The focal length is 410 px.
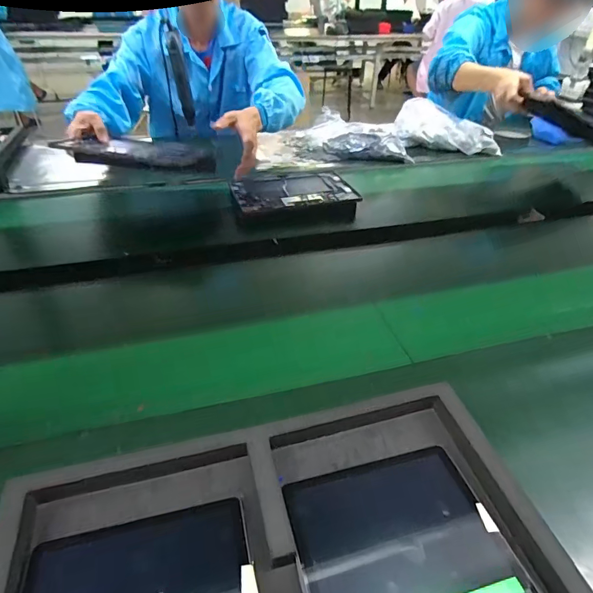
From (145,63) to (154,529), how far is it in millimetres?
1072

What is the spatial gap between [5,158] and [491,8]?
1417 mm

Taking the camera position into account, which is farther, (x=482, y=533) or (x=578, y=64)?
(x=578, y=64)

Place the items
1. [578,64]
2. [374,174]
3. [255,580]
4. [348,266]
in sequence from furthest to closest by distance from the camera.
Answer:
[578,64] > [348,266] > [374,174] > [255,580]

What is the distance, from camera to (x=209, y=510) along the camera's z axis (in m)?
0.357

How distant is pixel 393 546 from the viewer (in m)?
0.332

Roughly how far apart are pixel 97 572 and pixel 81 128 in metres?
0.744

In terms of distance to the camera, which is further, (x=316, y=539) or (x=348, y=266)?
(x=348, y=266)

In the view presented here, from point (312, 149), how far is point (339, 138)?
2.95 inches

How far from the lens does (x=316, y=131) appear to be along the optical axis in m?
1.051

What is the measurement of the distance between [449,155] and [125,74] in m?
0.856

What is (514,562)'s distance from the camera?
31.9cm

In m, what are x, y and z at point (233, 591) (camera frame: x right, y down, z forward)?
(-0.047, 0.217, 0.301)

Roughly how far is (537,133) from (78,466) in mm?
1393

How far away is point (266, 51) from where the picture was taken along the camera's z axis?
1052 mm

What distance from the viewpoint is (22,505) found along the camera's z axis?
0.337 m

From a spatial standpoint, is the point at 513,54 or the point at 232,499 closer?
the point at 232,499

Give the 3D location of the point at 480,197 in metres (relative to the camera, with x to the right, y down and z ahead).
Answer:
(0.578, -0.312, 1.283)

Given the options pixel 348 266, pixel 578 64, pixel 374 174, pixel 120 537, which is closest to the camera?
pixel 120 537

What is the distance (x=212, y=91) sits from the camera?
1.110 m

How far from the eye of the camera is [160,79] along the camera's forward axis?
3.424 feet

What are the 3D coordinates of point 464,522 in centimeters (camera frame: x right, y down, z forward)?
(14.2, 19.1, 34.5)

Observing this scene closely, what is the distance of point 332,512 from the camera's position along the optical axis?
355 millimetres
